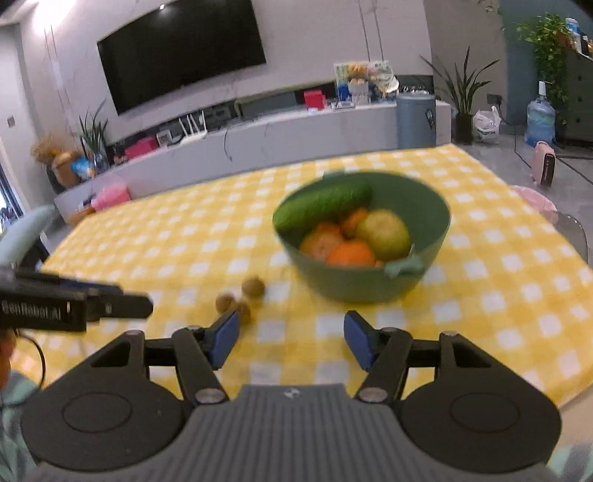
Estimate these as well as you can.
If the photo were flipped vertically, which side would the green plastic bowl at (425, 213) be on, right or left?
right
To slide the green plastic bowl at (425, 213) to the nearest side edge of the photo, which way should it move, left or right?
right
